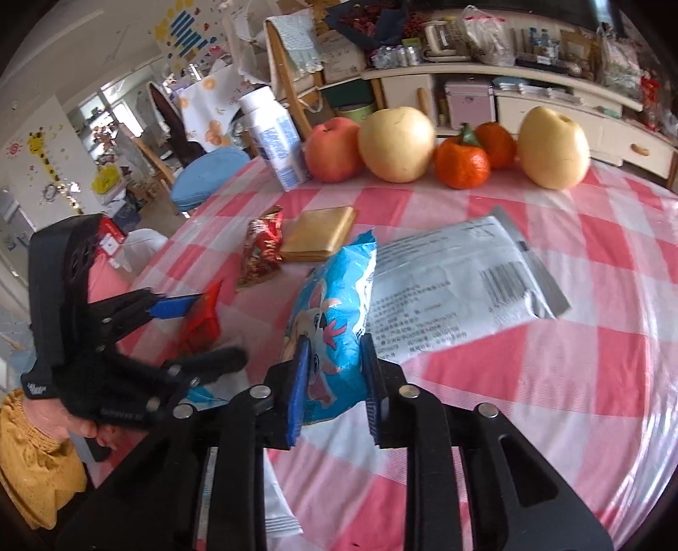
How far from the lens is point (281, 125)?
0.255m

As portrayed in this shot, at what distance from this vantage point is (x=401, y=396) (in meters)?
0.073

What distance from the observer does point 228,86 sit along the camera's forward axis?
995mm

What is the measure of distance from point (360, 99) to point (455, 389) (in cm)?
147.1

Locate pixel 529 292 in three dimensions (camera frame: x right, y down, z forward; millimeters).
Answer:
(104, 8, 110)

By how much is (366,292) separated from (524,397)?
0.342 ft

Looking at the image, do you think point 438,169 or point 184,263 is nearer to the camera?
point 438,169

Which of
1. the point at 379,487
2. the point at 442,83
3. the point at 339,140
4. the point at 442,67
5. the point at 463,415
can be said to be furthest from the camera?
the point at 442,83

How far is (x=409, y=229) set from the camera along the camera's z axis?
201mm

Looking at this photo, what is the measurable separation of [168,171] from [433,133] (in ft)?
5.904

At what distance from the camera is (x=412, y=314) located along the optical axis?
0.431 feet

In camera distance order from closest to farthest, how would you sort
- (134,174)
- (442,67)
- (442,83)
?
(442,67), (442,83), (134,174)

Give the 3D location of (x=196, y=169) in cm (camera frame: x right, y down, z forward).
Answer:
(-40.6, -31.5, 64.0)

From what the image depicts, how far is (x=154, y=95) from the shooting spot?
821 millimetres

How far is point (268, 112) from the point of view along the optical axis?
0.789ft

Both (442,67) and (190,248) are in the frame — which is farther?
(442,67)

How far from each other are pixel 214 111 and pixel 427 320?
1.419 m

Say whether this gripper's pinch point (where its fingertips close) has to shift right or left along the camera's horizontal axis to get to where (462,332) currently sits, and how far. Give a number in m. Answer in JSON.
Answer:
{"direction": "right", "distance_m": 0.062}

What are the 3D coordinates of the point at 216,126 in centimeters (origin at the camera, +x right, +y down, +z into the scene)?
(-61.6, -78.2, 108.2)

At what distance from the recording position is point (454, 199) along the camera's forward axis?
0.207 metres

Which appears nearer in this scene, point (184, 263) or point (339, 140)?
point (339, 140)

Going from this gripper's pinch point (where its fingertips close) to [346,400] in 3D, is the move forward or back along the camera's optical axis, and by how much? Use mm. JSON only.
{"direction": "back", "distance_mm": 34}

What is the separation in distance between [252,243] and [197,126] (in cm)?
126.7

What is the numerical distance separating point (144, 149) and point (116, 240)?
164.8 cm

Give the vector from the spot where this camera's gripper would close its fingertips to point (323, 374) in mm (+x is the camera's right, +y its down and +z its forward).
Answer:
(-6, 3, -30)

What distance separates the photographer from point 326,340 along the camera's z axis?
0.105 metres

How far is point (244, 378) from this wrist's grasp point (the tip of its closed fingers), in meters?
0.078
